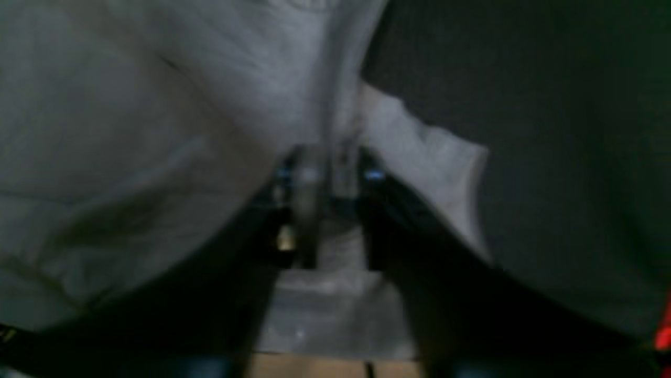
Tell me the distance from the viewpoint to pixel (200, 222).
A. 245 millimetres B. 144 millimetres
B
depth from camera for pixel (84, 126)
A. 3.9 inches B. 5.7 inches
B
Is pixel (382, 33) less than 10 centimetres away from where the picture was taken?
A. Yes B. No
B
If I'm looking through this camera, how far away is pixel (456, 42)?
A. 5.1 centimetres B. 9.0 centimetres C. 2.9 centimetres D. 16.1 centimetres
D
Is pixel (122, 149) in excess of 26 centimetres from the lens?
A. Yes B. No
B
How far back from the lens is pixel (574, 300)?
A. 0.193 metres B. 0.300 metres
A
